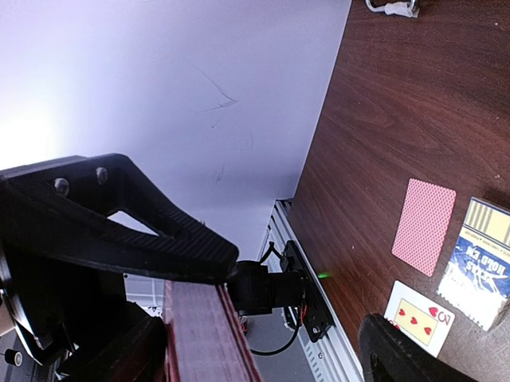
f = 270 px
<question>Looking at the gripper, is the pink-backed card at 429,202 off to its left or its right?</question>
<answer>Right</answer>
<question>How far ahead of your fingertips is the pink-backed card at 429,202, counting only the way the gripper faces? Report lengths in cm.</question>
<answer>14.8 centimetres</answer>
